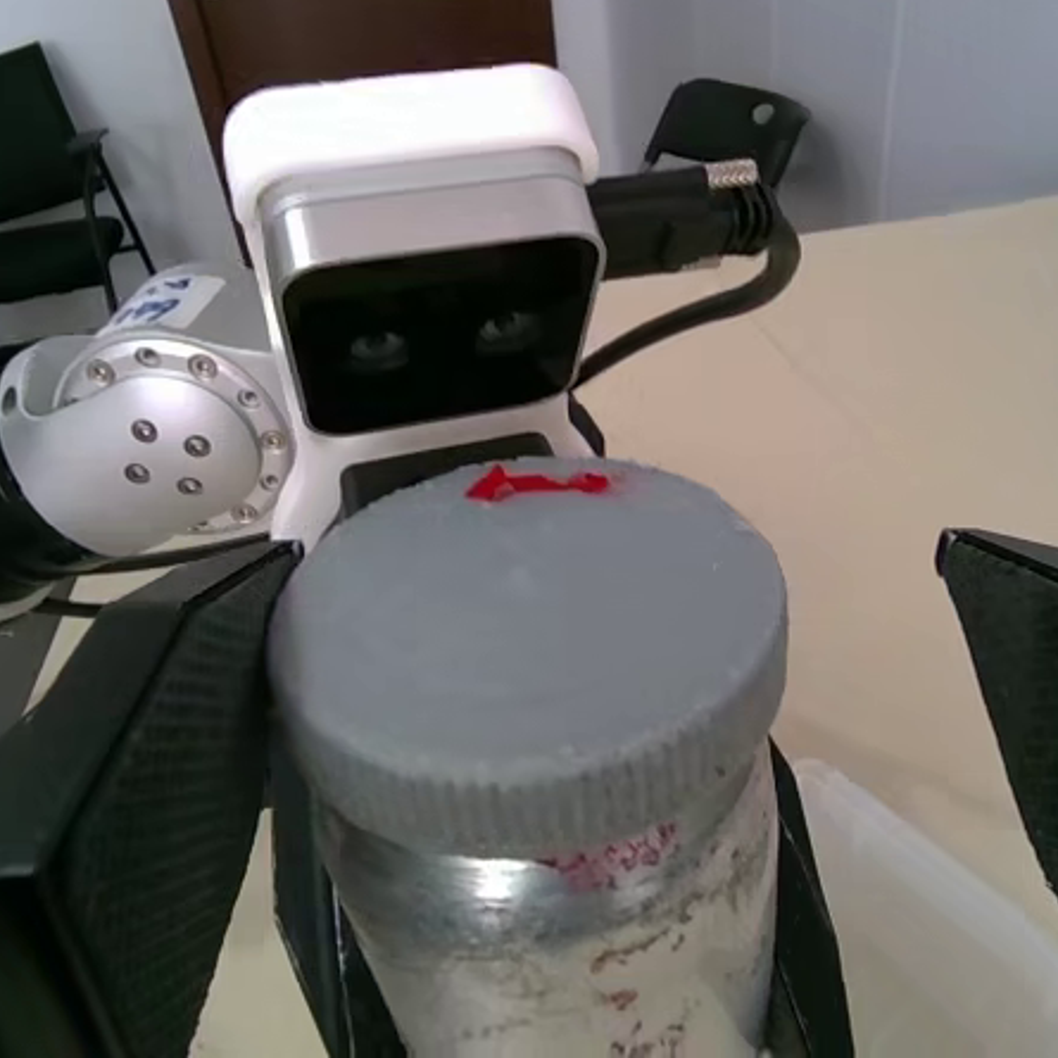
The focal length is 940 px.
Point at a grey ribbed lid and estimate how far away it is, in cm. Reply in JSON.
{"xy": [517, 676], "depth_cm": 7.1}
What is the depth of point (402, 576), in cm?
8.6
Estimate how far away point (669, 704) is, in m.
0.067
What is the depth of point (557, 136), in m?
0.116
